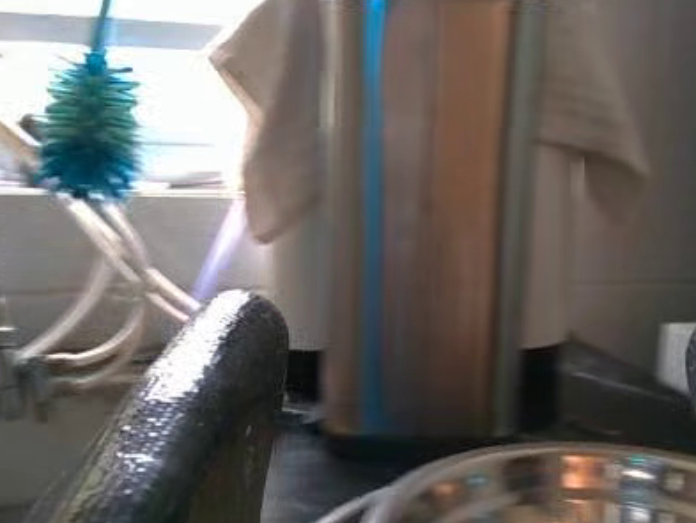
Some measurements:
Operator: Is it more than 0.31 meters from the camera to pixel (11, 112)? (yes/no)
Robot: yes
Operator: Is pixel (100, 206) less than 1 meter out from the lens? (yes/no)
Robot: yes
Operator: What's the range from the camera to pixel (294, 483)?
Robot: 0.337 meters
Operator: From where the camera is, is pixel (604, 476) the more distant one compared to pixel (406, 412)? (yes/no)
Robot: no
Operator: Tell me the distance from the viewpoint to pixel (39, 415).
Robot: 0.418 meters
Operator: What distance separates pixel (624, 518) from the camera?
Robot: 0.227 meters
